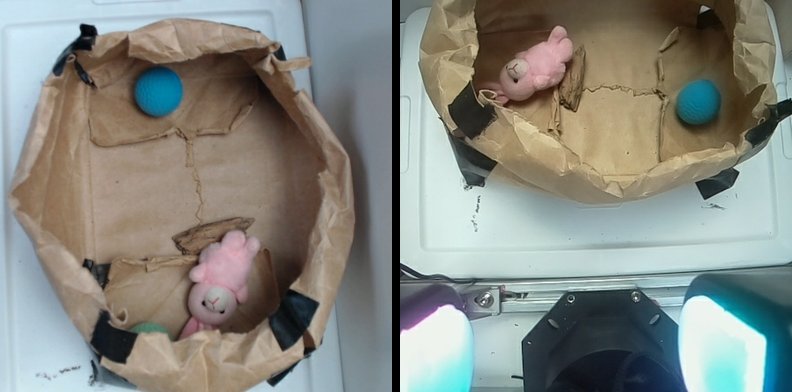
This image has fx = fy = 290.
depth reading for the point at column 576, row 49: 29.5 cm
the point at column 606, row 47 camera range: 30.4 cm
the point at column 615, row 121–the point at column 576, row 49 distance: 8.3 cm
